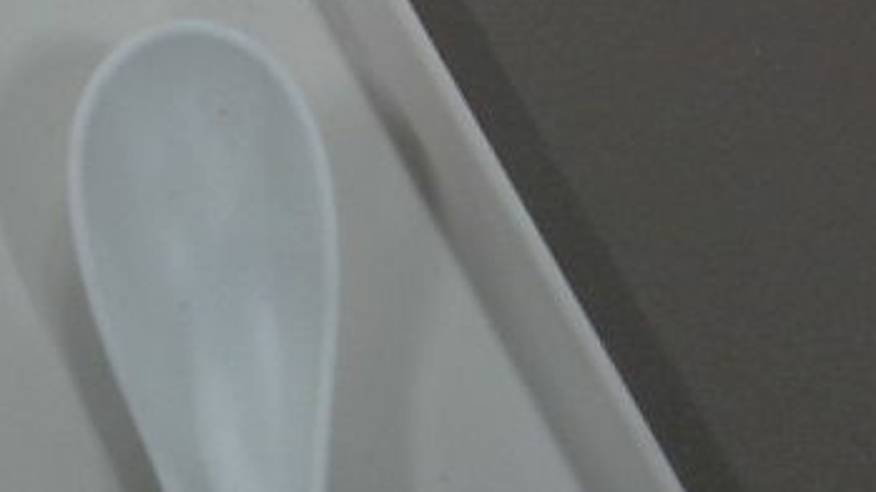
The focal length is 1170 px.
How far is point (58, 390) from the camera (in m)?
0.167
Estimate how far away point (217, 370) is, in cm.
16.2
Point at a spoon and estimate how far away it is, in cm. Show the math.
Location: (202, 187)
Endpoints: (117, 375), (333, 374)
Span in pixels = sqrt((333 - 117)**2 + (375 - 374)**2) = 216 px
Physical span ~ 3.0 cm
Distance = focal length * physical span / span in pixels = 1170 * 3.0 / 216 = 16.2 cm
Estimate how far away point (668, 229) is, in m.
0.184
